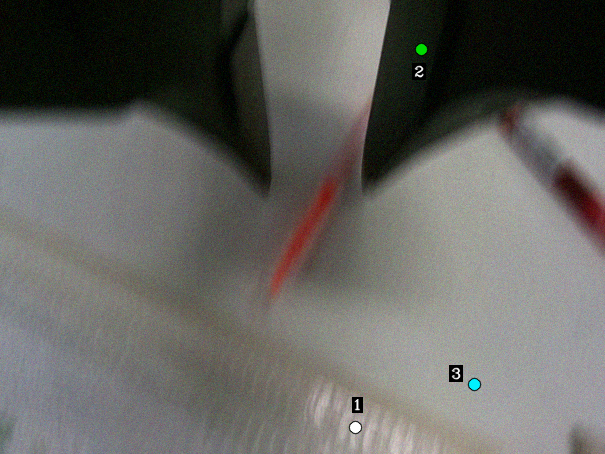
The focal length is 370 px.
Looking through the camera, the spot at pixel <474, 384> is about 0.114 m away.
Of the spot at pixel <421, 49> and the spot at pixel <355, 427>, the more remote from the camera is the spot at pixel <355, 427>.
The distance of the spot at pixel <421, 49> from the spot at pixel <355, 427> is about 0.096 m.
